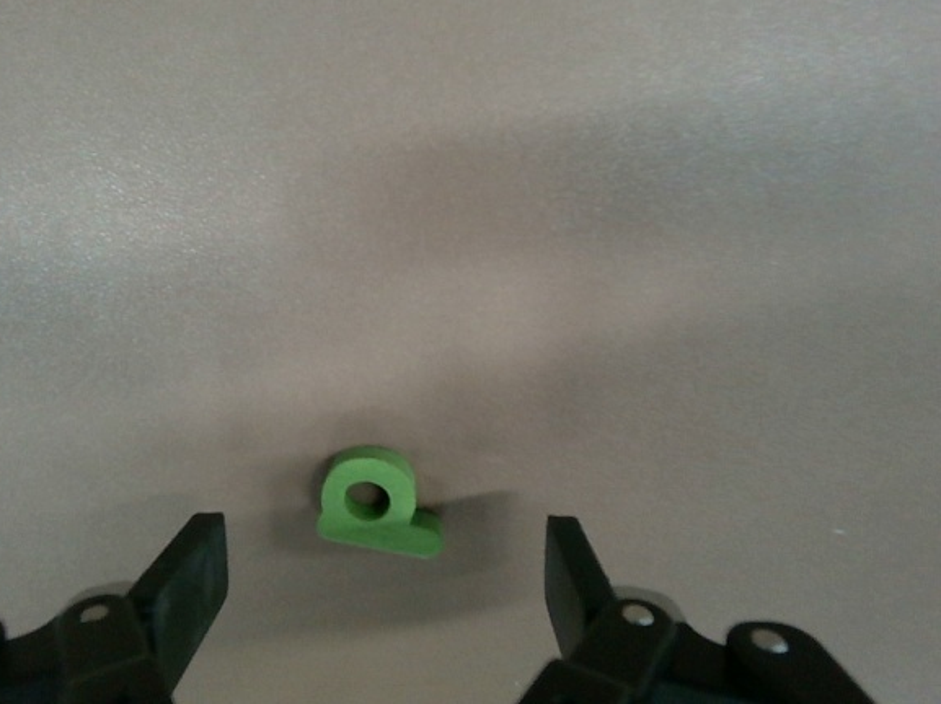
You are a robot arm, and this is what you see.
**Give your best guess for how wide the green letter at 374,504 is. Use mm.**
31 mm.

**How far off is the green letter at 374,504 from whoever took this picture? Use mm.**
166 mm.

